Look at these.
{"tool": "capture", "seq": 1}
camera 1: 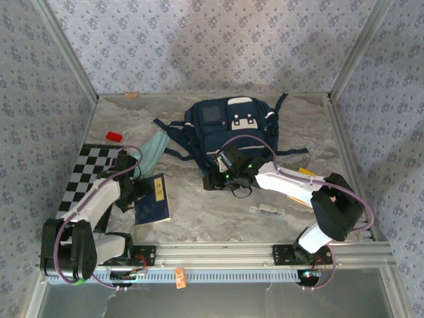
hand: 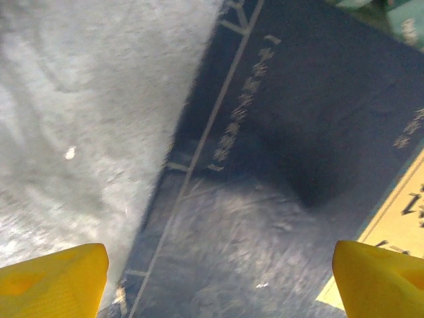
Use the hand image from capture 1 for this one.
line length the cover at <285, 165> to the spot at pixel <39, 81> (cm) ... 9.1
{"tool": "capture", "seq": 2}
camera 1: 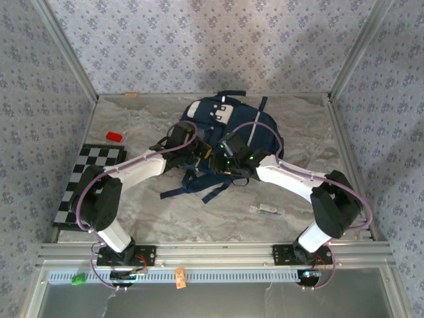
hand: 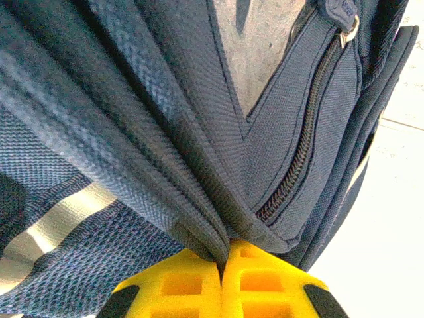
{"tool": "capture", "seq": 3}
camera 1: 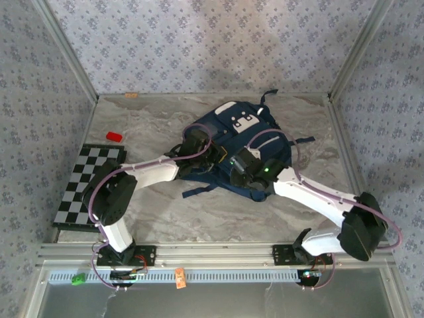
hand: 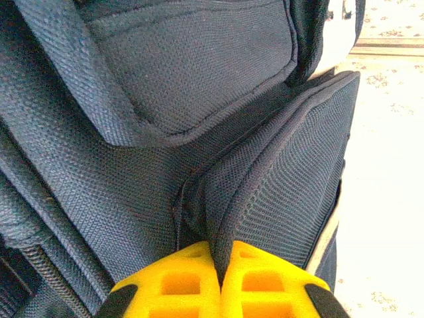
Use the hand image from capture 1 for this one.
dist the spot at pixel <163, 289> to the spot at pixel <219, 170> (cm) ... 6.1
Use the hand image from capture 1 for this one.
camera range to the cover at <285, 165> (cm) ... 9.7
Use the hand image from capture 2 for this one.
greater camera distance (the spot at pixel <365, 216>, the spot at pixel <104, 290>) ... spot at pixel <365, 216>
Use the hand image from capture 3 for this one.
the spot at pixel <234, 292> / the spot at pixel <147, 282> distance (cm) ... 2.2
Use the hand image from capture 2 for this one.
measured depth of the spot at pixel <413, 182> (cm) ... 60.2
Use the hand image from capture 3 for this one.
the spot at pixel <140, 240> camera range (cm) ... 8.4
